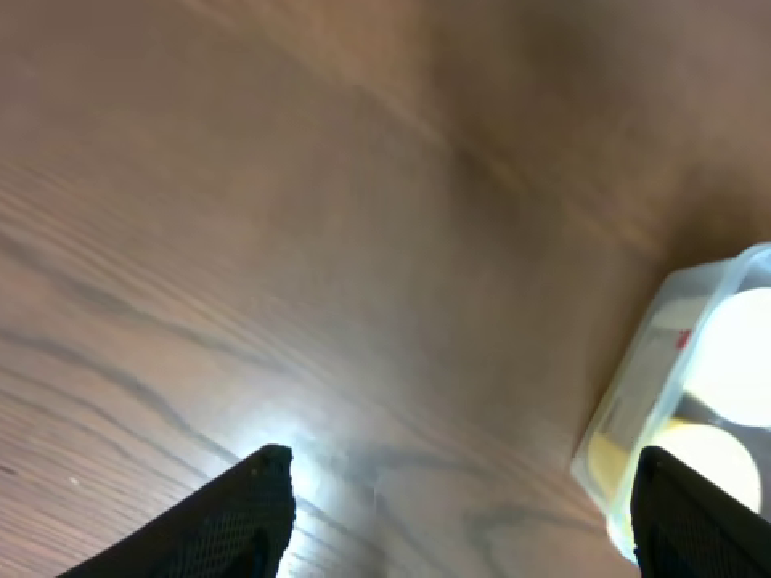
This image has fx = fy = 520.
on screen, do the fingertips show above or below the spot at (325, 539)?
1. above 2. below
1. above
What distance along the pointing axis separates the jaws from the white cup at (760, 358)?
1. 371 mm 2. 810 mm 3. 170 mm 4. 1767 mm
3. 170 mm
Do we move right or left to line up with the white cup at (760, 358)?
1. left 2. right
2. right
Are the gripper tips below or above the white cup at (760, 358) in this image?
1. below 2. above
1. below
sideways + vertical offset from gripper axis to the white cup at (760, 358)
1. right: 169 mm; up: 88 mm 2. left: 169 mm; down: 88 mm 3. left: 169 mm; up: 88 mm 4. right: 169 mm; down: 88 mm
4. right: 169 mm; down: 88 mm
